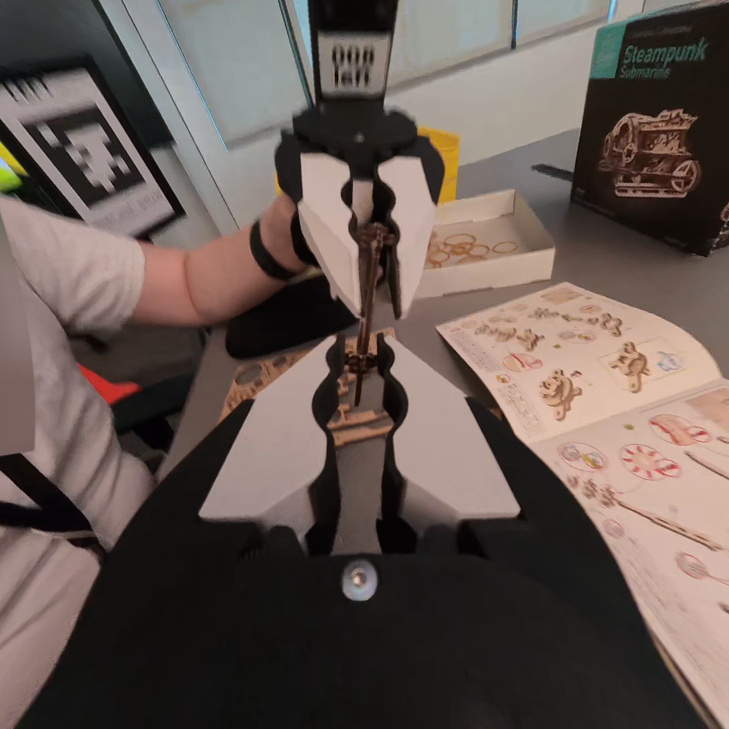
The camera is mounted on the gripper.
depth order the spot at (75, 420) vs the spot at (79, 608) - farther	The spot at (75, 420)
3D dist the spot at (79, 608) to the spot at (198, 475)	0.340 meters
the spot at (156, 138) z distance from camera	1.085 meters
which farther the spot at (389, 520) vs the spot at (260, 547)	The spot at (389, 520)
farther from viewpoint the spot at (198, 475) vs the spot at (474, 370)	The spot at (474, 370)
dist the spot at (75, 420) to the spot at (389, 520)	0.328 meters
